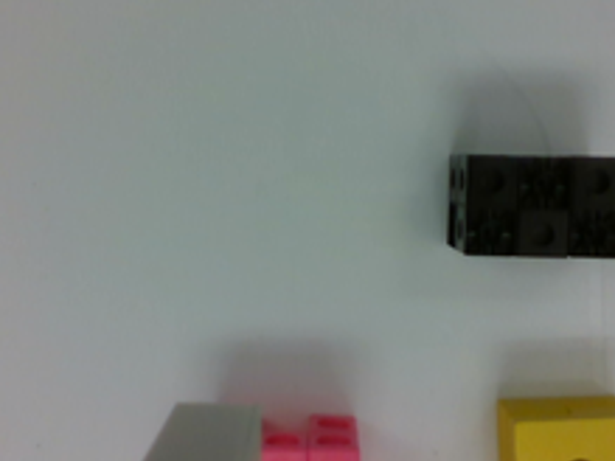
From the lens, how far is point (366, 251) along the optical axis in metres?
0.358

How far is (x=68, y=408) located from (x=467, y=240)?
17.8cm

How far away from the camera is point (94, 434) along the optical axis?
0.363 m

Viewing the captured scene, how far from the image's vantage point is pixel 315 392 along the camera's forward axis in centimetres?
36.3

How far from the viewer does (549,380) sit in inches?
14.32

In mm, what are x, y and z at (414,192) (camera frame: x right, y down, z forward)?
(44, -16, 356)

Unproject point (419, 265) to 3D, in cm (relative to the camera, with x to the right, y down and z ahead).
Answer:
(4.7, 1.5, 35.9)

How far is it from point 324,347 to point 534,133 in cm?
12.4

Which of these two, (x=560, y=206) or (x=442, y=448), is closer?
(x=560, y=206)

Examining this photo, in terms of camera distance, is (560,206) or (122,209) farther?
(122,209)

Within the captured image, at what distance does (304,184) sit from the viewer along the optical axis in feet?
1.166

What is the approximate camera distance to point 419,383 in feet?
1.191

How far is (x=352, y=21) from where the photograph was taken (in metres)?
0.350

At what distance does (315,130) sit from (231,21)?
56 millimetres

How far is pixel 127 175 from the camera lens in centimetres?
35.4

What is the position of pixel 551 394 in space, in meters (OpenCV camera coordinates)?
(0.102, 0.068, 0.364)

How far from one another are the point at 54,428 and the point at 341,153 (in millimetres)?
165

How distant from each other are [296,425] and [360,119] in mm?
131

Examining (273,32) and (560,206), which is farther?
(273,32)

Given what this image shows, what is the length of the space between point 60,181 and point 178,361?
0.292 feet

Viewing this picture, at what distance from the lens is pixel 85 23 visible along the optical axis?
349 mm
